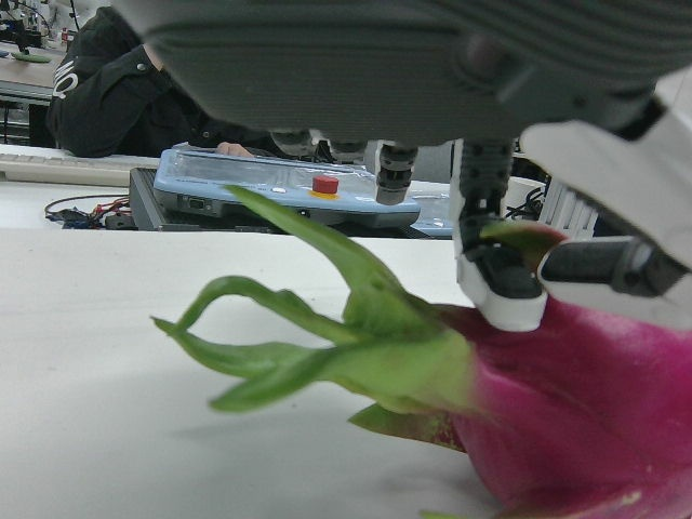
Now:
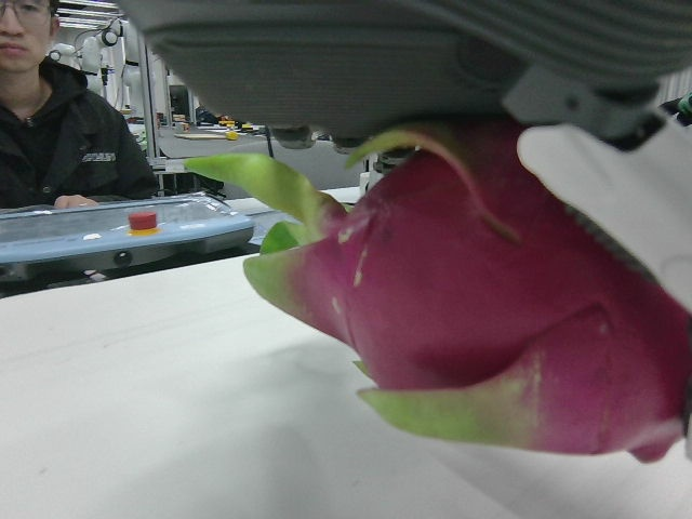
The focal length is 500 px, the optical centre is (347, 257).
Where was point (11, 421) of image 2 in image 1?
hidden
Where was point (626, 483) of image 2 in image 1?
out of view
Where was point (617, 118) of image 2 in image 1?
on the gripper
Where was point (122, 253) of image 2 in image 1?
[303, 211]
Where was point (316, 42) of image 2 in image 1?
on the gripper
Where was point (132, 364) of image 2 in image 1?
hidden
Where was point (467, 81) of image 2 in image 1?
on the gripper
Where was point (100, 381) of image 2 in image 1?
hidden
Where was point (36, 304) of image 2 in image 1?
[239, 243]
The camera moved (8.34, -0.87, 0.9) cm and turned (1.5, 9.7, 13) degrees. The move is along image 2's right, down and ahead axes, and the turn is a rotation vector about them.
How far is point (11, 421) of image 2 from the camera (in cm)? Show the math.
Match in image 1: hidden, so can't triangulate
Depth by eye ≈ 24.5 cm
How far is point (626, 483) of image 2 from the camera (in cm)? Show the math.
Match in image 1: out of view, so can't triangulate
Depth by eye ≈ 21.2 cm
